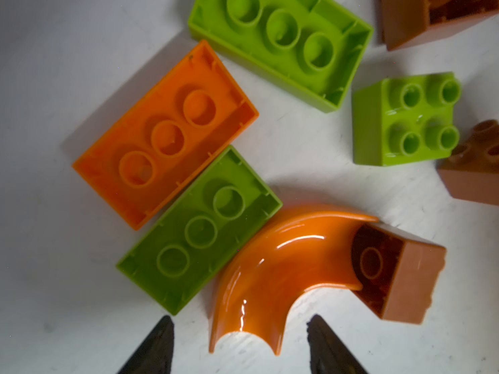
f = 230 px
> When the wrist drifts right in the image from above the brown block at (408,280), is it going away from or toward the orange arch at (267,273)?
away from
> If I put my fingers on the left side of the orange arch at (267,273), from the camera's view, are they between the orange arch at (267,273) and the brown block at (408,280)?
no
